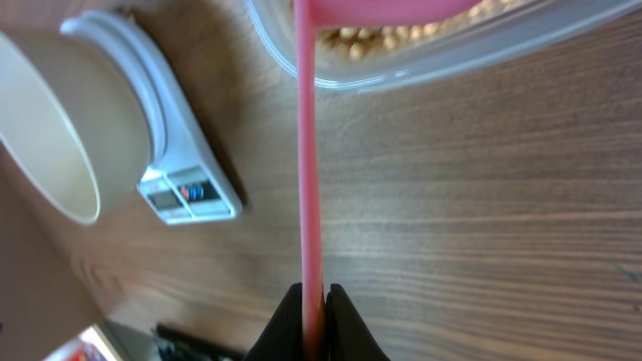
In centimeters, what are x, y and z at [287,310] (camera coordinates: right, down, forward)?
(-0.7, 3.0, 7.4)

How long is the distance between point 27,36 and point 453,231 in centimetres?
31.5

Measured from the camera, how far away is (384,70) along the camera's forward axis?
0.121m

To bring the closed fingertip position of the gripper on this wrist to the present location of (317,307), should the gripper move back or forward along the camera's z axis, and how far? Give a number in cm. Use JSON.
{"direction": "back", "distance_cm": 2.1}

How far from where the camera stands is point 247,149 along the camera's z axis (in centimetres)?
28.6

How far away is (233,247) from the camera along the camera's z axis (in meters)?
0.373

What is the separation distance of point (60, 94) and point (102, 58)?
0.063 meters

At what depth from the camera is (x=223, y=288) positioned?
1.436ft

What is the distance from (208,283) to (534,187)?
41.6 cm

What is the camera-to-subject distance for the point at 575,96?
150 mm

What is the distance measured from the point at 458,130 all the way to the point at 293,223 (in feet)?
0.546

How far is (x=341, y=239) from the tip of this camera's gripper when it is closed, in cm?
18.1

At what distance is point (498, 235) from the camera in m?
0.200

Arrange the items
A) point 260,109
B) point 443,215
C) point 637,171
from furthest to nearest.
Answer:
1. point 260,109
2. point 443,215
3. point 637,171

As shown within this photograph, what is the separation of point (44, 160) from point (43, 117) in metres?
0.043

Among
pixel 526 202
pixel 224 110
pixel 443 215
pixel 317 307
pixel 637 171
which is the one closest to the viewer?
pixel 317 307

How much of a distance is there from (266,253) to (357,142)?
0.583 ft

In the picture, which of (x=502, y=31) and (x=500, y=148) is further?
(x=500, y=148)

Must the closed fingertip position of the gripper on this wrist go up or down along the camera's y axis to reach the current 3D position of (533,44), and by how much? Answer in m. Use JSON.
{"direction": "up", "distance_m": 0.075}

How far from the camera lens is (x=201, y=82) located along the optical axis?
0.278 metres

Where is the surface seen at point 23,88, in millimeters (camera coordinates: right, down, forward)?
(-269, -84, 295)

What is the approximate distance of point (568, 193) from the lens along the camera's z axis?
169 millimetres

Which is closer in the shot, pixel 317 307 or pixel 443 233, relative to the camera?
pixel 317 307

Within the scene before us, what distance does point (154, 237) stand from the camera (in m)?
0.480

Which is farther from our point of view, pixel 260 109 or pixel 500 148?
pixel 260 109

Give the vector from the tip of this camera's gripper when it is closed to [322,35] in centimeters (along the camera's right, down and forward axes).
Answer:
(0.2, -9.8, 4.7)

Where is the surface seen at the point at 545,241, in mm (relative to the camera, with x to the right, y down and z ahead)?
(132, 35, 187)
